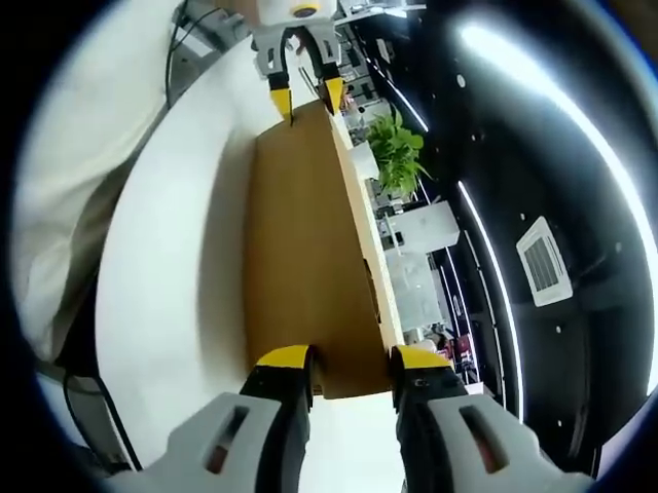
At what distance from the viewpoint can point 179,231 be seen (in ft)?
0.38

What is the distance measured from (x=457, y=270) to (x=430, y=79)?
470.6cm

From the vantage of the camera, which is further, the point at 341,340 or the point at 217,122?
the point at 217,122

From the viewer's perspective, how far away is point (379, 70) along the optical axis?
13.776 ft

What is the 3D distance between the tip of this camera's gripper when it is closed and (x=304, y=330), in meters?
0.04

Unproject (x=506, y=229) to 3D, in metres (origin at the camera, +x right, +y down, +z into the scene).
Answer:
(2.499, -0.326, 2.684)

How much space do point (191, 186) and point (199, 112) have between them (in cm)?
9.0

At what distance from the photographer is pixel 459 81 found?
6.993ft

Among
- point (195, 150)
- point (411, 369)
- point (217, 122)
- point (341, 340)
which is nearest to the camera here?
point (411, 369)

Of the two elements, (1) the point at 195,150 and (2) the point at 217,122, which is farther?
(2) the point at 217,122

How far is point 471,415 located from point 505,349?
532.4cm

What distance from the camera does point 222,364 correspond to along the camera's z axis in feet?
0.38

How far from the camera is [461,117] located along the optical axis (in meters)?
2.68

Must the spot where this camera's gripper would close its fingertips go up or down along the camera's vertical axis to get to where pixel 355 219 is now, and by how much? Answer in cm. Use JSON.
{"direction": "up", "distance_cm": 7.7}

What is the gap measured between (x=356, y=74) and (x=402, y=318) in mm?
5959

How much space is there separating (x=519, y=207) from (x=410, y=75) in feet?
12.01

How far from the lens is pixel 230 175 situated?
184 mm

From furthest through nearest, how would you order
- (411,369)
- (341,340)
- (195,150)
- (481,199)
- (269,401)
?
(481,199) → (195,150) → (341,340) → (411,369) → (269,401)

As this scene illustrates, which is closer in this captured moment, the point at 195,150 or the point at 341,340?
the point at 341,340

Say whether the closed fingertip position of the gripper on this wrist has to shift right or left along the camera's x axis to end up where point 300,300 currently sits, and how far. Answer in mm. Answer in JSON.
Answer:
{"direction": "left", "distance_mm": 41}

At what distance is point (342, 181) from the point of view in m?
0.16

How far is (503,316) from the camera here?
3.50 meters

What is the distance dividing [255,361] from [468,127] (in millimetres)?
3805

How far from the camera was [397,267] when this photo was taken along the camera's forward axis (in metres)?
1.27

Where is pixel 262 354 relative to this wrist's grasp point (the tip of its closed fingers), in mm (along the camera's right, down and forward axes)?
(-72, 21, 8)

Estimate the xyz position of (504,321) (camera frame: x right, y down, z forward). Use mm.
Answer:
(3335, 1508, 3471)

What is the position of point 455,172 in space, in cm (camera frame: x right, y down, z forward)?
(225.6, -160.9, 381.8)
